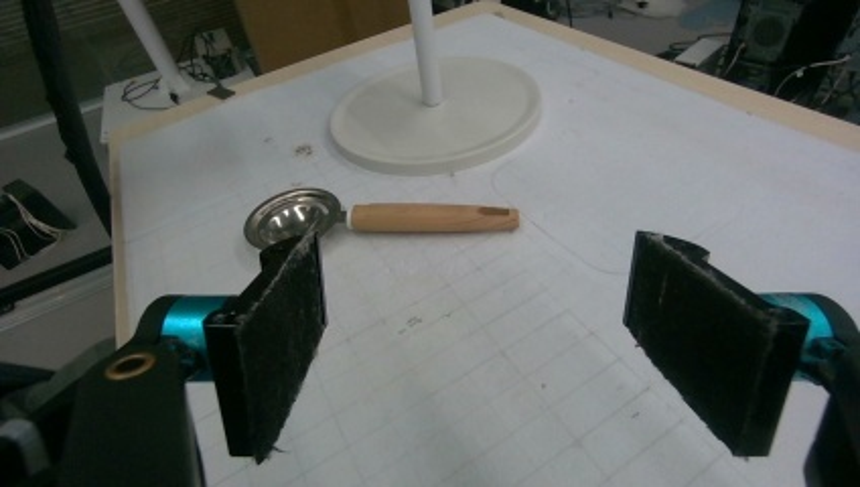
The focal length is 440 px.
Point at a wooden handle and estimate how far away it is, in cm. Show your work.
Location: (386, 218)
Opposite edges: (349, 218), (518, 218)
Size in the image = 518 − 349 = 169 px
Physical size ≈ 11.9 cm
Depth = focal length × physical size ÷ size in the image = 440 × 11.9 ÷ 169 = 31.0 cm
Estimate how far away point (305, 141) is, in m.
0.441
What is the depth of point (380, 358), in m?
0.252
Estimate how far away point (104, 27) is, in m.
2.254
